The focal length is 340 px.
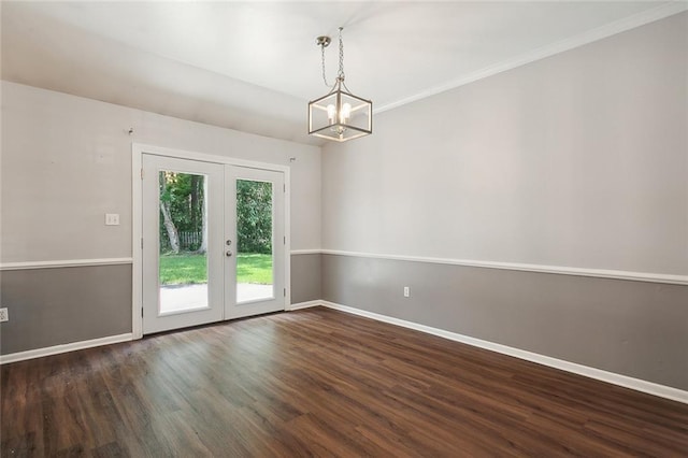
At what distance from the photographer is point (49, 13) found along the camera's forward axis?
8.31 ft

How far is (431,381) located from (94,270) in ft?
11.5

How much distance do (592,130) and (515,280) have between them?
4.74 feet

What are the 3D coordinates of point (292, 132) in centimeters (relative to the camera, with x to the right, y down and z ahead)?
(-74, -140, 496)

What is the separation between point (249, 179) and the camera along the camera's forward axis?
4.70 meters

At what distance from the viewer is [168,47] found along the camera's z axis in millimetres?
3039

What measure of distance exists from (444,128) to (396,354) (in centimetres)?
250

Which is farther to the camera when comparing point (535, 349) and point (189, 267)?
point (189, 267)

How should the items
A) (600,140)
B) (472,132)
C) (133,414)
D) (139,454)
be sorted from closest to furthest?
(139,454), (133,414), (600,140), (472,132)

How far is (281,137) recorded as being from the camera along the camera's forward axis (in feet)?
16.3

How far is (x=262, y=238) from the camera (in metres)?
4.86

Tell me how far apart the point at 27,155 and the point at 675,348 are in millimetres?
5629

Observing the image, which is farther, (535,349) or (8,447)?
(535,349)

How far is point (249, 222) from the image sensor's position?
4715mm

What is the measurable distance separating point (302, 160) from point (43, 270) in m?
3.34

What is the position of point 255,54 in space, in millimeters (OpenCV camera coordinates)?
(-823, -1622, 3162)

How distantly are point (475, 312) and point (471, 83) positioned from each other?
7.96 ft

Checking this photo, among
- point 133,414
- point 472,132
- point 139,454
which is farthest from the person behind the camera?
point 472,132

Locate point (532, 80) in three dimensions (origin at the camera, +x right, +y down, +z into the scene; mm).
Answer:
(1756, -1386, 3170)

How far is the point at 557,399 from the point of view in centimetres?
245

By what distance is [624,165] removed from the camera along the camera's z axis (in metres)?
2.66

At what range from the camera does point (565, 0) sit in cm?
242
